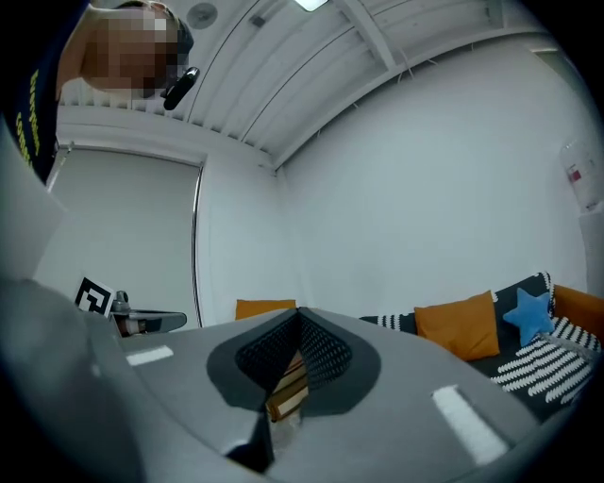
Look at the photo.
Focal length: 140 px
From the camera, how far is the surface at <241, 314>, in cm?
105.8 centimeters
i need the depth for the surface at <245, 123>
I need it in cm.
139.7 centimeters
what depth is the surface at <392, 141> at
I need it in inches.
40.0 inches
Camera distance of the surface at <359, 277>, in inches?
47.5 inches
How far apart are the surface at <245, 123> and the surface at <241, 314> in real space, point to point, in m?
2.097 meters
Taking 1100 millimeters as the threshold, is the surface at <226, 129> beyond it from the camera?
yes
